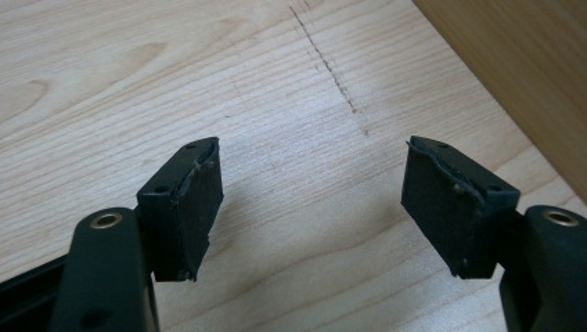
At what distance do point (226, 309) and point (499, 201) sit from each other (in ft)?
0.271

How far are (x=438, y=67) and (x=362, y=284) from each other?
0.098 meters

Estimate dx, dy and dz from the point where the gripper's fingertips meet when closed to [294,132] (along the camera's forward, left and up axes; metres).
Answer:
(0.012, 0.005, 0.009)

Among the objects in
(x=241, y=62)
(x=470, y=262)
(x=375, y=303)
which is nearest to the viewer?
(x=470, y=262)

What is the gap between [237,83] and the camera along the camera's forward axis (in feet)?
0.417

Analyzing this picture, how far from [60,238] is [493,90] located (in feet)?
0.575

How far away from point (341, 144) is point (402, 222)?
36mm

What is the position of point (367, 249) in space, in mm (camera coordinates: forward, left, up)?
(103, -25, -29)

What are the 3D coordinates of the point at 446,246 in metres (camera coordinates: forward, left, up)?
(0.078, -0.040, -0.021)

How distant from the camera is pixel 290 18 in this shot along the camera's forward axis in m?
0.141

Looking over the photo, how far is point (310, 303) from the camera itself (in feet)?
0.319

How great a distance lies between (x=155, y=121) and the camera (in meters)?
0.120

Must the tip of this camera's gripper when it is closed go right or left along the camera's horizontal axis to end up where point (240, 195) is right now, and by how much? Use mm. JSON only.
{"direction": "left", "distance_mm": 24}

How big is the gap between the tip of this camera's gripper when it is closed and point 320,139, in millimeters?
14

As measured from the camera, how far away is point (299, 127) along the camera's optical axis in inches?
4.73

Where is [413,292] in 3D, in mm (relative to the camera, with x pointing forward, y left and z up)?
(99, -39, -42)

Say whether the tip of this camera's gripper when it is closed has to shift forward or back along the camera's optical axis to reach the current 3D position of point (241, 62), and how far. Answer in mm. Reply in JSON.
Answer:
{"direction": "forward", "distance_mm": 24}

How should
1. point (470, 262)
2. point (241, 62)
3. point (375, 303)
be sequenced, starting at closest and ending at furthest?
point (470, 262), point (375, 303), point (241, 62)

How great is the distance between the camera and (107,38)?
13.5 centimetres

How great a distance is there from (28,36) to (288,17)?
0.118 m

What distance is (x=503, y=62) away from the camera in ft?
0.381

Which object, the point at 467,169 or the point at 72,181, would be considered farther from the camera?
the point at 72,181

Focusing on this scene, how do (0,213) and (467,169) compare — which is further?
(0,213)

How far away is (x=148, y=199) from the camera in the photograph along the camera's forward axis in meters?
0.065

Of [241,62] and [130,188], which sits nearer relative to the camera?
[130,188]

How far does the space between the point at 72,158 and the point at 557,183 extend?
185 millimetres

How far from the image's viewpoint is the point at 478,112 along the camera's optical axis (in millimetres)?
124
